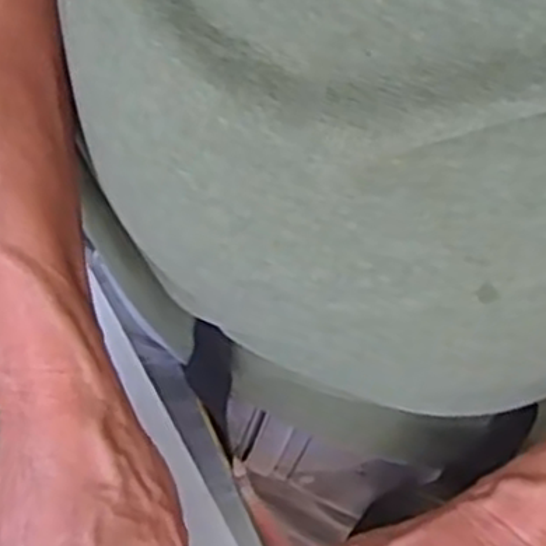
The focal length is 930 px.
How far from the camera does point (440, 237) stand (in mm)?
264

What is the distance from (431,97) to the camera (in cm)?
23.6

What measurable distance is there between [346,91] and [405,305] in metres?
0.070

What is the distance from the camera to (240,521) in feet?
1.349

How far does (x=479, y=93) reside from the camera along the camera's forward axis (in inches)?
9.15

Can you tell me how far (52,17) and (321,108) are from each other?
14.1cm

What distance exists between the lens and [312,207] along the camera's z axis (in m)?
0.271

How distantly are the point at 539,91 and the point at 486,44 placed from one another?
20 mm

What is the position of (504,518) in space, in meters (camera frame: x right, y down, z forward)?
(0.080, 0.086, 0.325)

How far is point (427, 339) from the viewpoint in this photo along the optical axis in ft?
0.967

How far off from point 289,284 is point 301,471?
20.9 cm

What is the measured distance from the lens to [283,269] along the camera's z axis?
0.941 ft

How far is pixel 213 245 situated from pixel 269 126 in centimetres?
5.6

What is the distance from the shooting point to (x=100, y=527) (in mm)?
313

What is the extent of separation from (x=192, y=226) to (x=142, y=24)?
0.209ft

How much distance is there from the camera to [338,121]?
0.244 metres

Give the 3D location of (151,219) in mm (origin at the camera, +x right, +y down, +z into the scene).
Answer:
(-40, -18, 306)

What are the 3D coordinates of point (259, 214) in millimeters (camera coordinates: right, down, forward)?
(-4, -17, 278)
